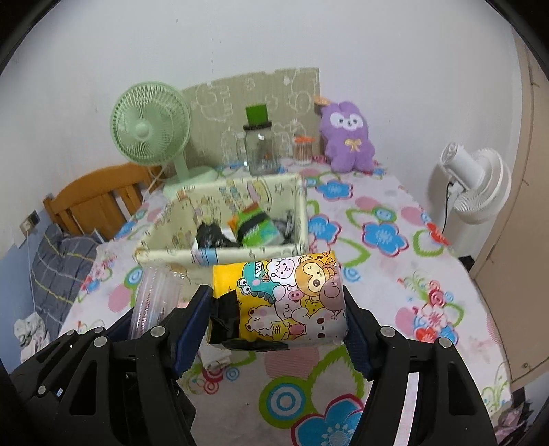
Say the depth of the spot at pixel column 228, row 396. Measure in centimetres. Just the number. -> 16.7
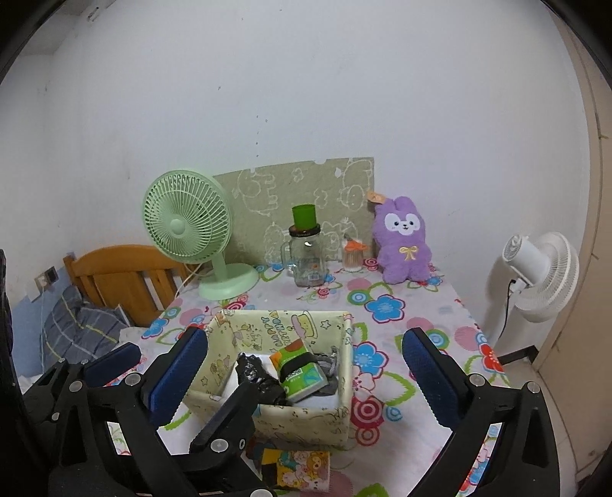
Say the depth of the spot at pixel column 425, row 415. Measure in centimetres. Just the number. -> 23.0
